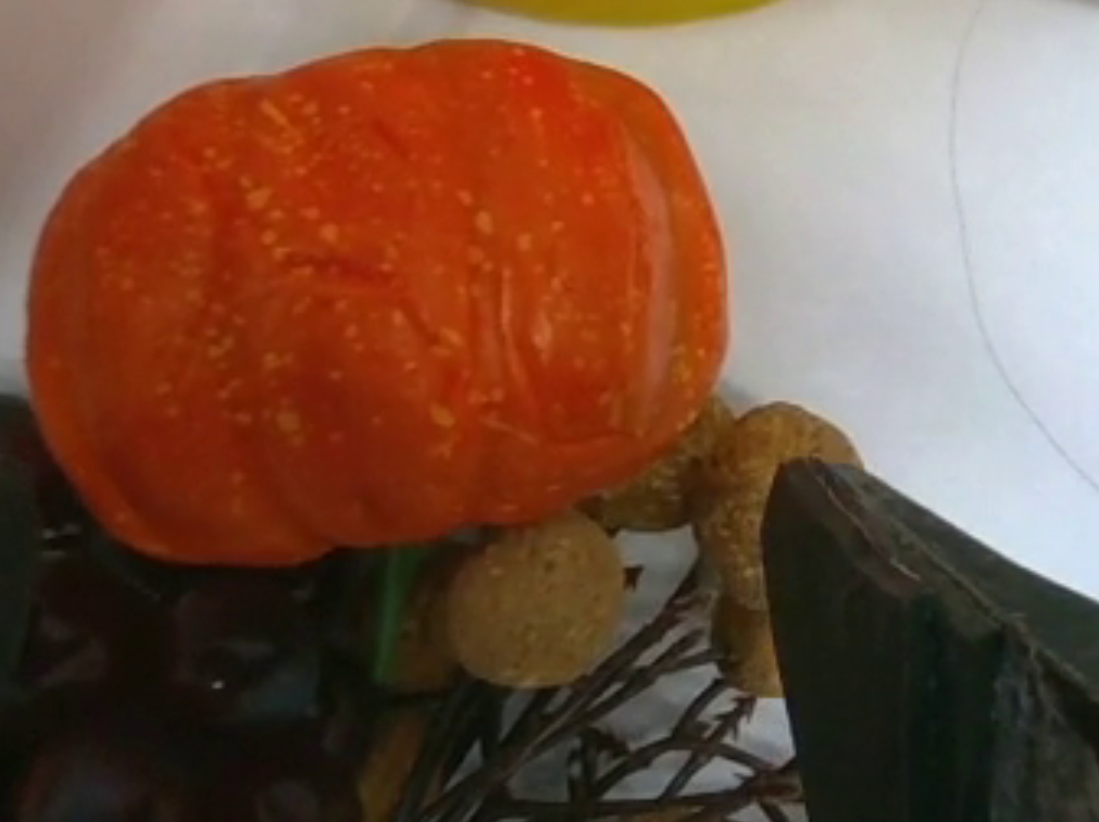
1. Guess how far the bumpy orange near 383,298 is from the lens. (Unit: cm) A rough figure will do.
13 cm
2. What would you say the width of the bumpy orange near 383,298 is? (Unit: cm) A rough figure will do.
5 cm
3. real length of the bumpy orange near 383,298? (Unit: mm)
74 mm
